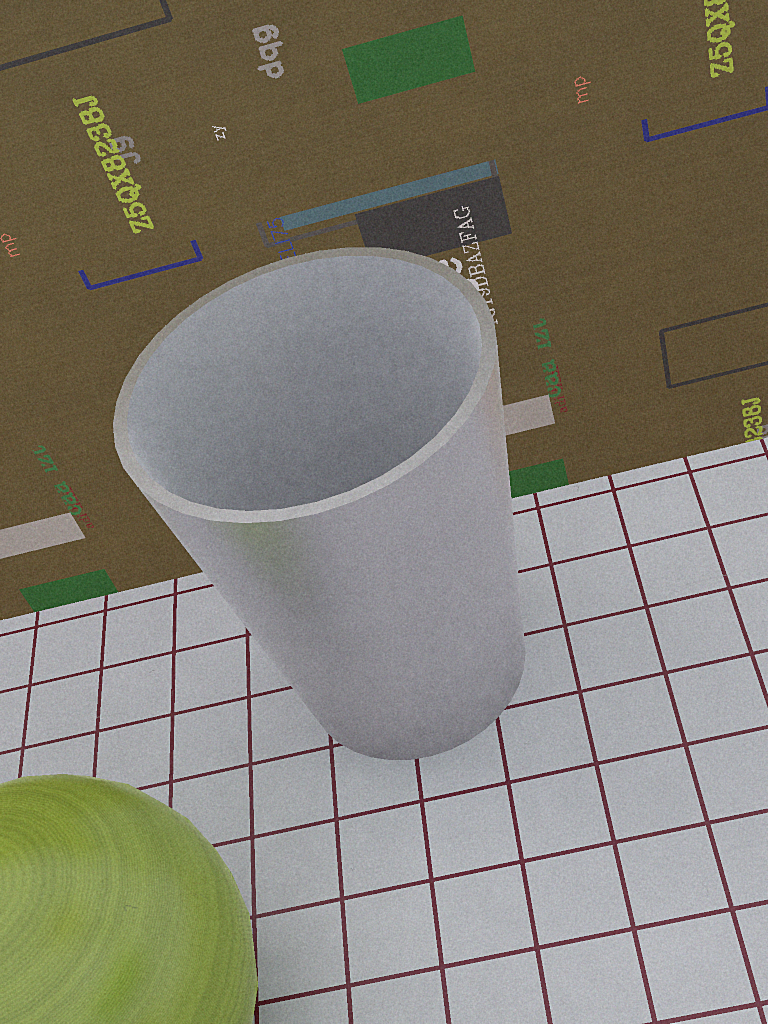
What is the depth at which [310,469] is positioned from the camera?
345mm

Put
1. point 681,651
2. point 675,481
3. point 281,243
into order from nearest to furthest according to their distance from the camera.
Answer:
point 681,651, point 675,481, point 281,243

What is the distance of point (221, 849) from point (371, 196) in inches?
17.46

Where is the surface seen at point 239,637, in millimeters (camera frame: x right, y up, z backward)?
(-39, -33, -379)

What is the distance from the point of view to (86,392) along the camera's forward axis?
783mm

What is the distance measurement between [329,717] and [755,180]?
1.606 feet

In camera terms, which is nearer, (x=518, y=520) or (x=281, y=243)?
(x=518, y=520)

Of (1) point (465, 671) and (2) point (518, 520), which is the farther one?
(2) point (518, 520)

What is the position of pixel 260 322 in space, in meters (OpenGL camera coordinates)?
(-0.028, 0.043, -0.320)

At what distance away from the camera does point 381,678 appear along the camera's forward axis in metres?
0.308

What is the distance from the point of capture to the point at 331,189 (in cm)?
70.4

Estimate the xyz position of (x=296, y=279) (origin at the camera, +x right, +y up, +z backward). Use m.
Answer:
(-0.019, 0.052, -0.315)

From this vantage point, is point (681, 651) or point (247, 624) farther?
point (681, 651)

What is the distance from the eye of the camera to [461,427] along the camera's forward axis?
26.5cm

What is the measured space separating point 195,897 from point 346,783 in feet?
0.261

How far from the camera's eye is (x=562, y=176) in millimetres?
710

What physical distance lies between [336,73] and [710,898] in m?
0.469

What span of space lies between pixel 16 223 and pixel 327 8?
189mm

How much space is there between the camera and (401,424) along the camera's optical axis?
0.338 metres

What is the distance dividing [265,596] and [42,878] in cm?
6.9

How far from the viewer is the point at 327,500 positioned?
261 mm

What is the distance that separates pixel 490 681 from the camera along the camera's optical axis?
1.076 ft

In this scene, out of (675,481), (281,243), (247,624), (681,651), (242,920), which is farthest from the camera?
(281,243)
